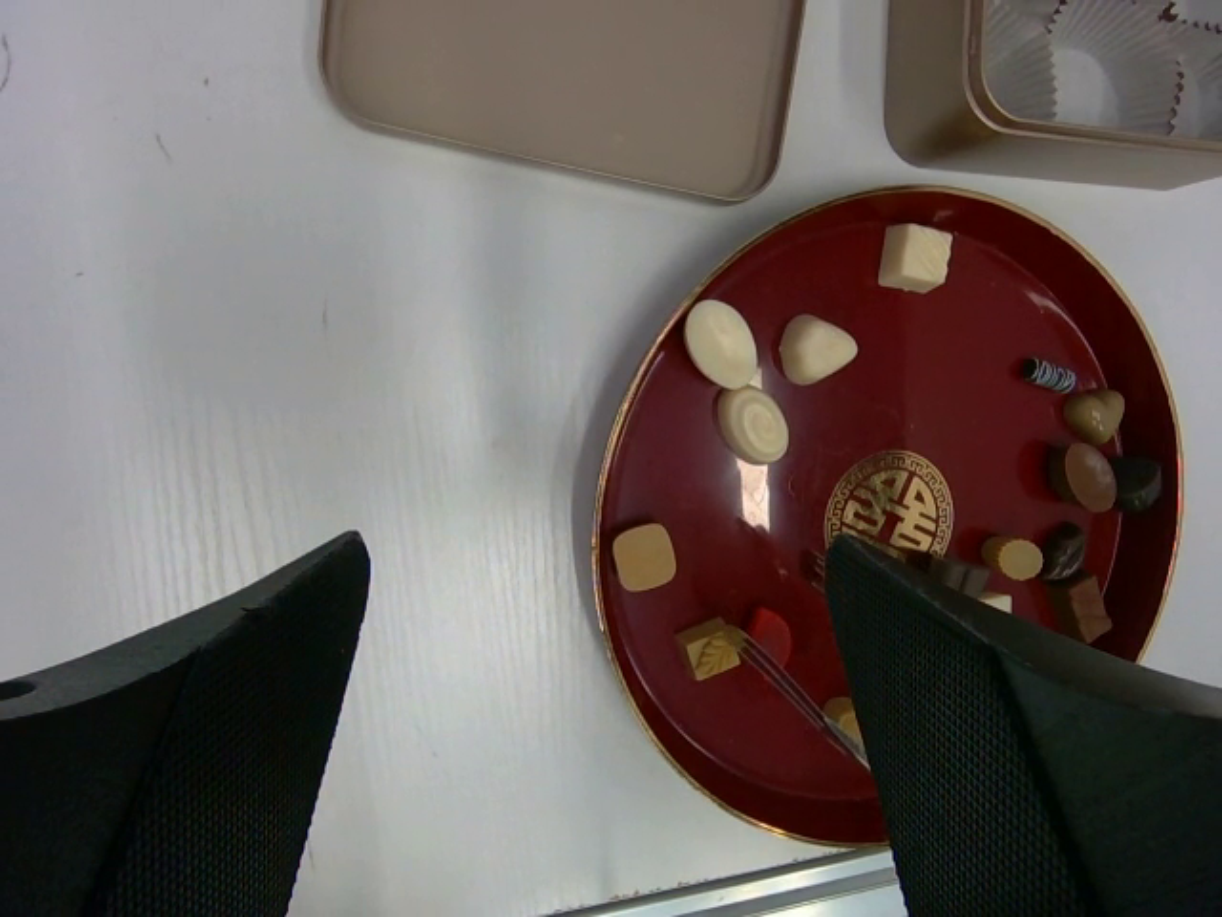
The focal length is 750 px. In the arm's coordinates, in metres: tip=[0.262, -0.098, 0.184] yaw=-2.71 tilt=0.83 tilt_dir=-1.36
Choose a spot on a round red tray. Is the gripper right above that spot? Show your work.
Round red tray: pixel (930, 411)
Where the gripper would land: (506, 479)
Offset right in the image ≈ 0.200 m
Offset up in the image ≈ 0.028 m
Image right, in the arm's axes = (cos(yaw), sin(yaw)) = (cos(-2.71), sin(-2.71)) = (-0.908, -0.418)
Image up, in the arm's axes = (-sin(yaw), cos(yaw)) = (0.418, -0.908)
Move = offset right · image right + offset up · image up = 0.200 · (-0.908, -0.418) + 0.028 · (0.418, -0.908) = (-0.170, -0.109) m
New position = tip + move = (0.262, -0.098) + (-0.170, -0.109) = (0.092, -0.207) m
Distance to move = √((-0.170)² + (-0.109)²) = 0.202 m
Lined up (within 0.02 m)? 0.202 ≥ 0.02, so no
